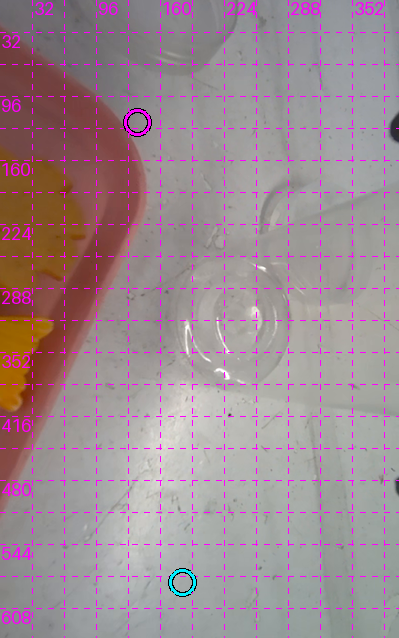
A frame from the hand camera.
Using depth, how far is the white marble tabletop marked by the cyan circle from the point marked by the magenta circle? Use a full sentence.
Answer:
Taking depth into account, the white marble tabletop marked by the cyan circle and the point marked by the magenta circle are 0.185 m apart.
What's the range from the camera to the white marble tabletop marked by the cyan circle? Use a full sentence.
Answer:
From where the picture was taken, the white marble tabletop marked by the cyan circle is about 0.139 m away.
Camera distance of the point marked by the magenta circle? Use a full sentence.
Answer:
The z-distance from the camera to the point marked by the magenta circle is 0.140 m.
